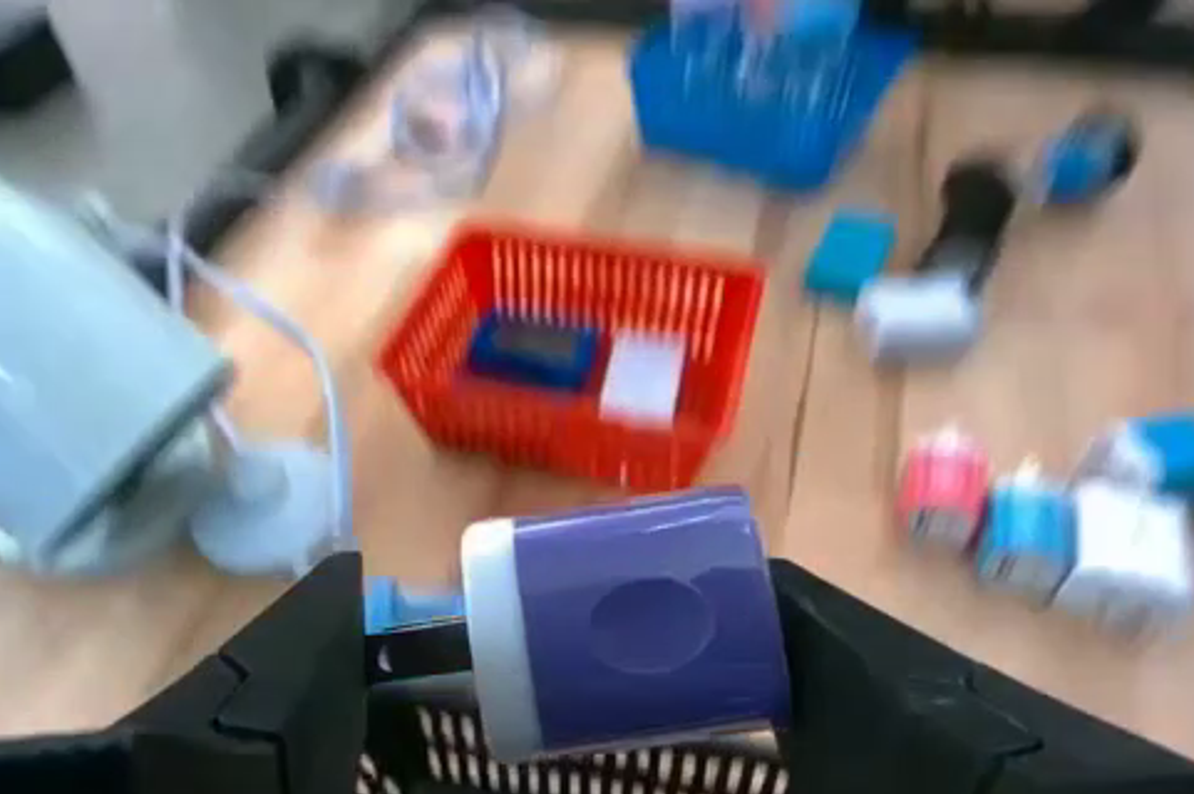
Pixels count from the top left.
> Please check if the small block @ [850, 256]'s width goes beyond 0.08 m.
no
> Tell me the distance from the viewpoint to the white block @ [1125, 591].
roughly 29.1 cm
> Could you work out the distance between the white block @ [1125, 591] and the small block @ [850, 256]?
roughly 21.7 cm
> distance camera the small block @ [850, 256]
roughly 43.4 cm
